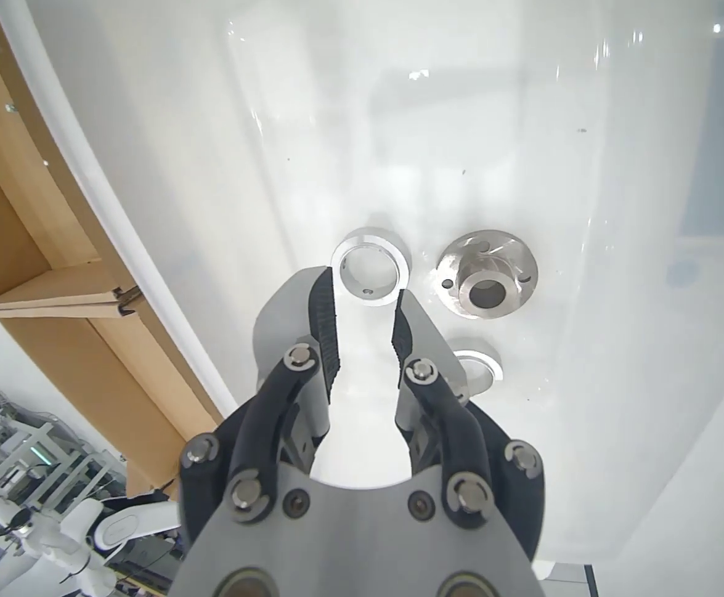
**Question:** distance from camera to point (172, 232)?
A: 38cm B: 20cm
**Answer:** B

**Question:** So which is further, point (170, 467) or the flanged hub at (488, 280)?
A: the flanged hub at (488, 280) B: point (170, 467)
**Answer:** B

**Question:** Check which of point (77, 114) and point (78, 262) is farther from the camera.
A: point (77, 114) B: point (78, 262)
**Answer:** B

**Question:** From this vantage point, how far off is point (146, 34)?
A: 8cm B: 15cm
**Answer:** B

